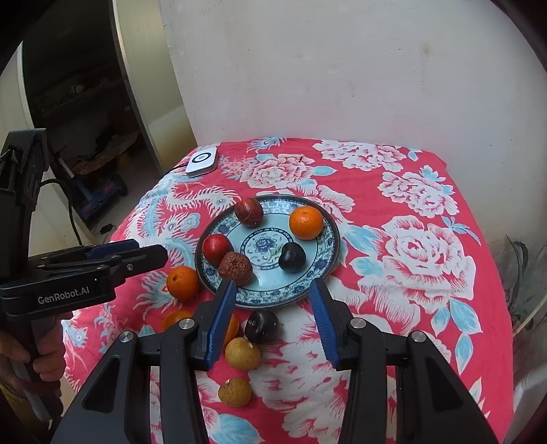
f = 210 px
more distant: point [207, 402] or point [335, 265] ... Point [335, 265].
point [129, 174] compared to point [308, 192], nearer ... Point [308, 192].
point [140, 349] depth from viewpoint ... 6 cm.
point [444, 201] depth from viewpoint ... 23 cm.
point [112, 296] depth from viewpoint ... 9 cm.
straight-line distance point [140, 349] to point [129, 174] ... 247 cm.
